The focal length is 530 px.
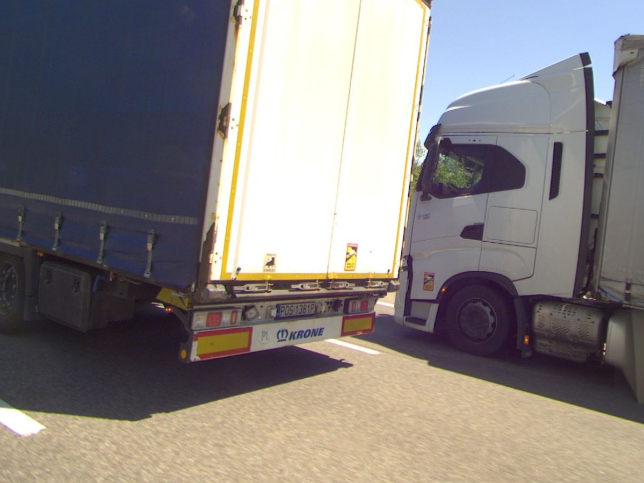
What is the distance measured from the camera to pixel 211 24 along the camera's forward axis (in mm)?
3848

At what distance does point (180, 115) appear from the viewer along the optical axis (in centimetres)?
401

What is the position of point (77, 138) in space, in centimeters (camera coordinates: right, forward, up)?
(-207, 489, 85)

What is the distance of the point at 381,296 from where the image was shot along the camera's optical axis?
3759 mm

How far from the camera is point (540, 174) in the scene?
21.1ft

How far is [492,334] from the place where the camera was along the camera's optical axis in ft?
23.5

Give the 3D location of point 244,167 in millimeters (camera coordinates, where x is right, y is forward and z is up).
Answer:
(-490, 3551, 465)

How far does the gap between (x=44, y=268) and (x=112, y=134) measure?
189 cm

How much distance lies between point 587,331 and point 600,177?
71.8 inches

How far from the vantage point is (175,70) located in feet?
13.4

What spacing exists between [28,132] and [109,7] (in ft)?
5.04

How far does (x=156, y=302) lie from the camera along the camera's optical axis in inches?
165

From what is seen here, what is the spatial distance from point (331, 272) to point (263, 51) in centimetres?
146

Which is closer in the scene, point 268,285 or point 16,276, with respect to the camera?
point 268,285

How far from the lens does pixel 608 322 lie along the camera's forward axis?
5879mm

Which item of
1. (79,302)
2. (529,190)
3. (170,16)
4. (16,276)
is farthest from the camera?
(529,190)

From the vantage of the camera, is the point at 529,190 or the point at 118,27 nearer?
the point at 118,27

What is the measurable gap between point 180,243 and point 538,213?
14.8 ft

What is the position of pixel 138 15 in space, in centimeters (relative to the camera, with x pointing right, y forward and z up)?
(-142, 440, 171)

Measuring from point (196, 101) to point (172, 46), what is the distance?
0.54m

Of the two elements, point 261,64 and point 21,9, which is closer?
point 261,64

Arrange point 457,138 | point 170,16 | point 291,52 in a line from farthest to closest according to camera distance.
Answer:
point 457,138, point 170,16, point 291,52

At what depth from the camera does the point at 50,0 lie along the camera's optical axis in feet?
17.6
